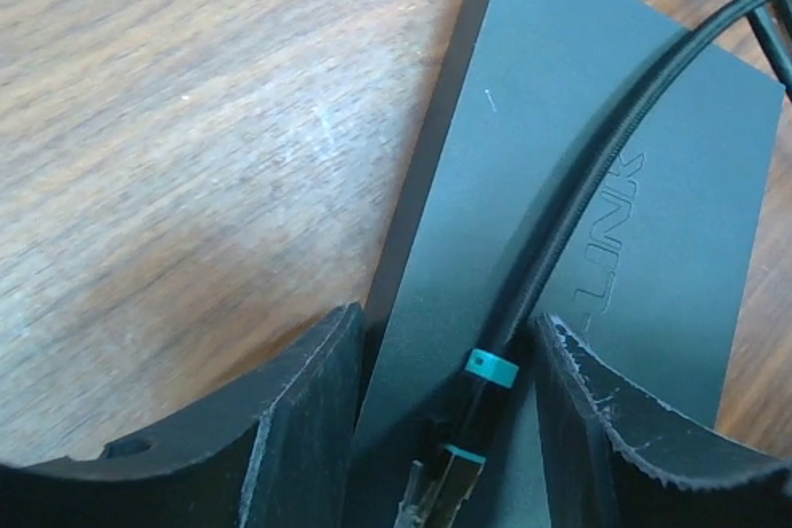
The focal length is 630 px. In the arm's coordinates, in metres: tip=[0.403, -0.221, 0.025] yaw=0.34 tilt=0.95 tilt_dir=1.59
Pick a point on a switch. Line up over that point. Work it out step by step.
Switch: pixel (604, 122)
Where the gripper would land: (451, 326)
Offset right in the image ~ 0.038 m
Offset up in the image ~ 0.050 m
Image right, in the arm's axes = (cos(yaw), sin(yaw)) = (cos(0.34), sin(0.34)) = (0.943, 0.333)
Image up, in the arm's axes = (-sin(yaw), cos(yaw)) = (-0.333, 0.943)
Move = offset right * image right + offset up * image up = 0.038 * (0.943, 0.333) + 0.050 * (-0.333, 0.943) = (0.019, 0.060) m
Target = tip + move = (0.403, -0.221) + (0.019, 0.060) = (0.422, -0.161) m
Distance to move = sqrt(0.019**2 + 0.060**2) = 0.063 m
Already lined up (within 0.02 m)? 0.063 >= 0.02, so no
